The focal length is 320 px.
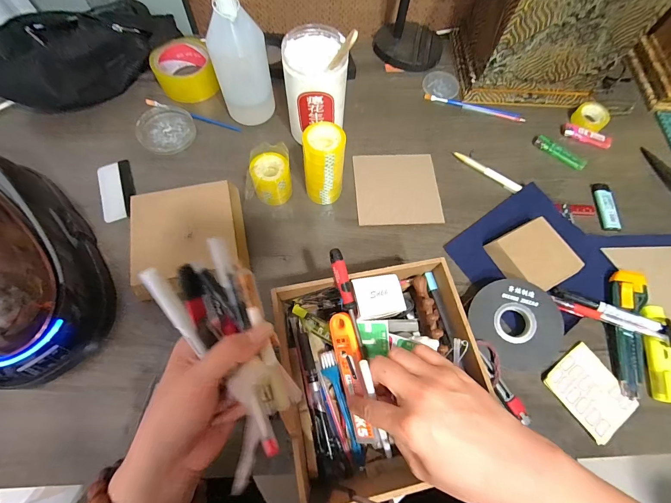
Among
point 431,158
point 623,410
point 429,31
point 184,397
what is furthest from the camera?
point 429,31

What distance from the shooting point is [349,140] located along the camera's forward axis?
505 millimetres

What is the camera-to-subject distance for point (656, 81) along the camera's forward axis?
0.558 metres

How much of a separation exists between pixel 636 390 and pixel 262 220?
50.6cm

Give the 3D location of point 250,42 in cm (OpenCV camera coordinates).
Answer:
(-11.3, -27.7, 41.9)

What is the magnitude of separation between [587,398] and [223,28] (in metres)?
0.628

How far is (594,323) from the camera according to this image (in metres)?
0.411

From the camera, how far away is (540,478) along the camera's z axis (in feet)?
0.699

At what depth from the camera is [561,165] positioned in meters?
0.502

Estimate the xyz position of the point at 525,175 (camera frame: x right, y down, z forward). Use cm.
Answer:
(29.6, -11.9, 49.4)

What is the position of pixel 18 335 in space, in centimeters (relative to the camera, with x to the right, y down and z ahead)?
(-32.4, 8.6, 32.4)

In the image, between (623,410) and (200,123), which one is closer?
(623,410)

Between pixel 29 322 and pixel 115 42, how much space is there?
0.435m

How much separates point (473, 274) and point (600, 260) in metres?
0.180

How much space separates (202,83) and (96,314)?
38.2 cm

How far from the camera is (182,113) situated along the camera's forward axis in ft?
1.695

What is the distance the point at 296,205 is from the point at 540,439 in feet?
1.223

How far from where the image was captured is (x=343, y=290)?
309 millimetres

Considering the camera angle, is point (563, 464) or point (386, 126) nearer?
point (563, 464)

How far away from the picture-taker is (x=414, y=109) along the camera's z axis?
54.1 centimetres

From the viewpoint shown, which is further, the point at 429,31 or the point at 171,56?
the point at 429,31

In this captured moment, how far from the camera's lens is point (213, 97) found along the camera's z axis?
0.533m

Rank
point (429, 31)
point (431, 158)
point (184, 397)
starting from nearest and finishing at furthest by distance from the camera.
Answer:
point (184, 397) < point (431, 158) < point (429, 31)
